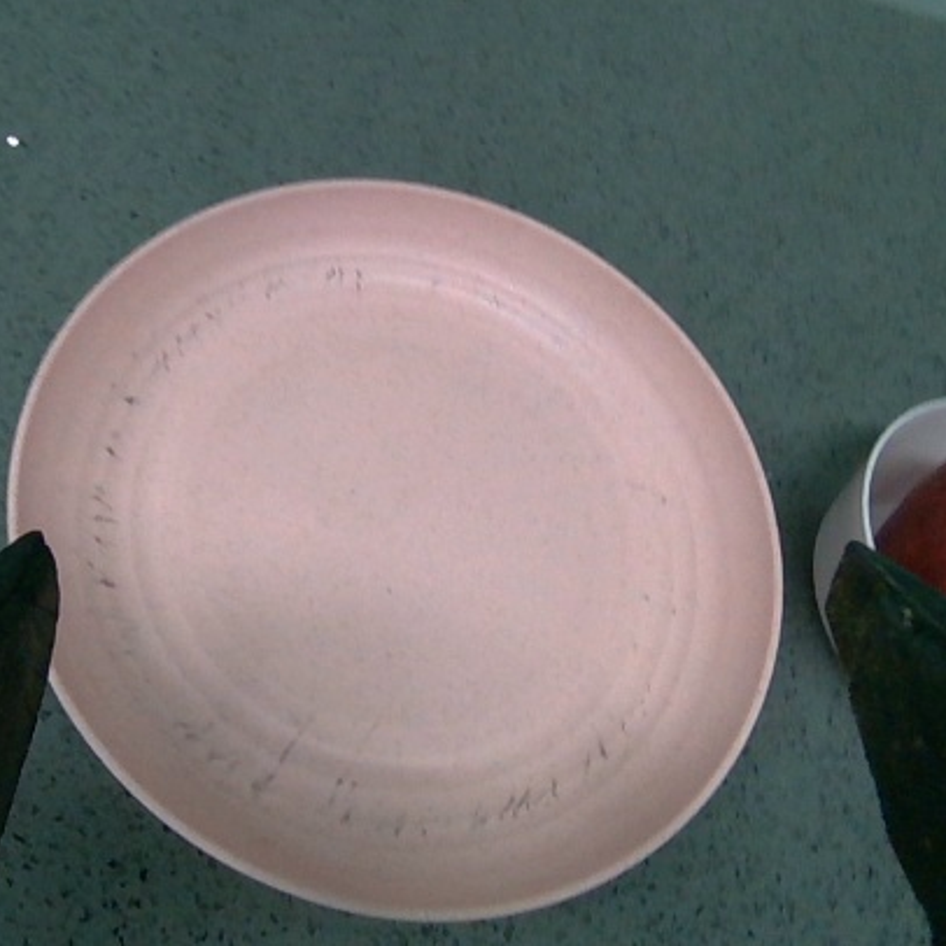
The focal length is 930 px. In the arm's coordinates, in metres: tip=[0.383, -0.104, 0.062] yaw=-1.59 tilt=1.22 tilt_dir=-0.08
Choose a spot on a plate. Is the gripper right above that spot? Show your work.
Plate: pixel (397, 502)
Where the gripper would land: (277, 874)
Offset right in the picture ~ 0.030 m
Offset up in the picture ~ 0.108 m
Picture right, in the arm's axes = (cos(yaw), sin(yaw)) = (cos(-1.59), sin(-1.59)) = (-0.019, -1.000)
Picture up, in the arm's axes = (-sin(yaw), cos(yaw)) = (1.000, -0.019)
Move = offset right * picture right + offset up * picture up = 0.030 * (-0.019, -1.000) + 0.108 * (1.000, -0.019) = (0.107, -0.032) m
Target = tip + move = (0.383, -0.104) + (0.107, -0.032) = (0.490, -0.136) m
Length of the move = sqrt(0.107**2 + (-0.032)**2) = 0.112 m
Lined up (within 0.02 m)? 0.112 >= 0.02, so no
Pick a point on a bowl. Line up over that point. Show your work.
Bowl: pixel (937, 432)
Where the gripper would land: (277, 874)
Offset right in the picture ~ 0.205 m
Offset up in the picture ~ 0.137 m
Picture right, in the arm's axes = (cos(yaw), sin(yaw)) = (cos(-1.59), sin(-1.59)) = (-0.019, -1.000)
Picture up, in the arm's axes = (-sin(yaw), cos(yaw)) = (1.000, -0.019)
Move = offset right * picture right + offset up * picture up = 0.205 * (-0.019, -1.000) + 0.137 * (1.000, -0.019) = (0.133, -0.208) m
Target = tip + move = (0.383, -0.104) + (0.133, -0.208) = (0.516, -0.312) m
Length of the move = sqrt(0.133**2 + (-0.208)**2) = 0.247 m
Already lined up (within 0.02 m)? 0.247 >= 0.02, so no
